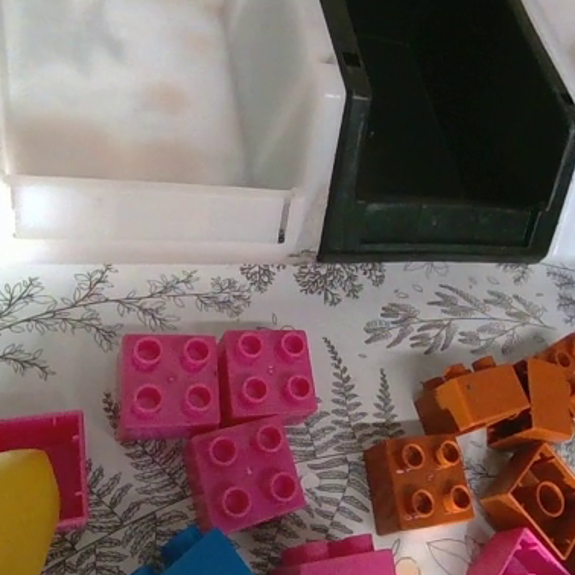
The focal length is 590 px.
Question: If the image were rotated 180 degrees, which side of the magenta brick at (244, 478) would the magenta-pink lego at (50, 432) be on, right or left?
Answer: right

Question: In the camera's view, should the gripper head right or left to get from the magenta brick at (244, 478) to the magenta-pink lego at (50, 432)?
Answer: left

